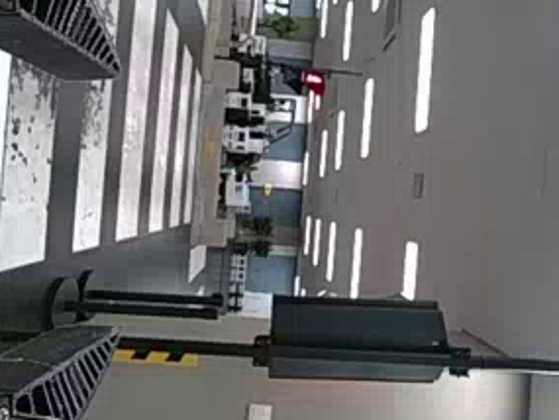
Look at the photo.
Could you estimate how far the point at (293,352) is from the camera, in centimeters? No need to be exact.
162 cm or so.
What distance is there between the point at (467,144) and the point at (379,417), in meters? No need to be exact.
roughly 2.21 m
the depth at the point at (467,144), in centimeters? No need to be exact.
The camera is 342 cm from the point at (467,144).
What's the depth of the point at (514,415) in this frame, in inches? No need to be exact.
It's roughly 95 in from the lens.
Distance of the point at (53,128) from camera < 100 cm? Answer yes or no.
no
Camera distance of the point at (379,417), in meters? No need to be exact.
I'd estimate 2.37 m.
